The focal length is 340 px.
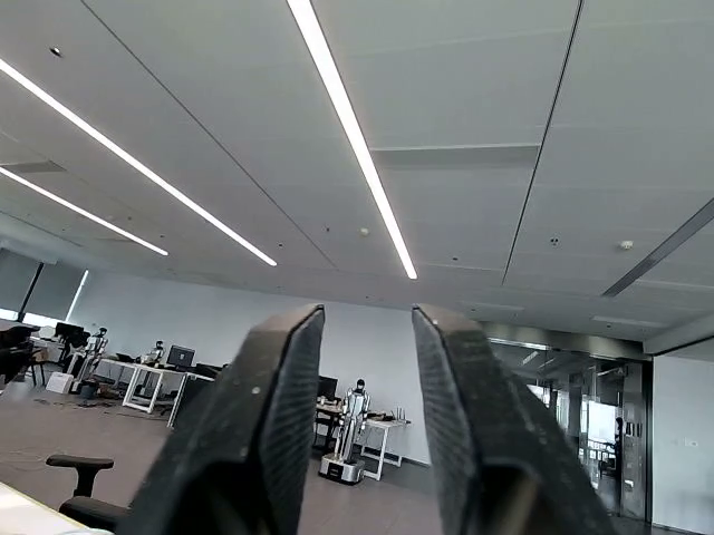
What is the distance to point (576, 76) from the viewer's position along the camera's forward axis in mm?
1555

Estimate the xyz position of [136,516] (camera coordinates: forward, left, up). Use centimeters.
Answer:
(4.4, 3.0, -2.9)

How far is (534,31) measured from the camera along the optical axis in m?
1.419

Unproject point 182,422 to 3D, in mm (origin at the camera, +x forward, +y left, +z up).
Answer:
(55, 30, -21)

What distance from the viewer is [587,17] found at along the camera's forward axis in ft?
4.354

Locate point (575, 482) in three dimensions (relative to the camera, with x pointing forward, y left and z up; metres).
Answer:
(0.050, -0.031, -0.028)

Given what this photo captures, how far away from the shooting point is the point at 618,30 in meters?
1.341

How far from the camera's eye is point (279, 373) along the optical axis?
60mm

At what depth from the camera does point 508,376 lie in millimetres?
63

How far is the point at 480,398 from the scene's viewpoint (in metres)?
0.058

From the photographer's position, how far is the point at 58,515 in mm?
760

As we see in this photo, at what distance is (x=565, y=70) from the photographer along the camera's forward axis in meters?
1.546
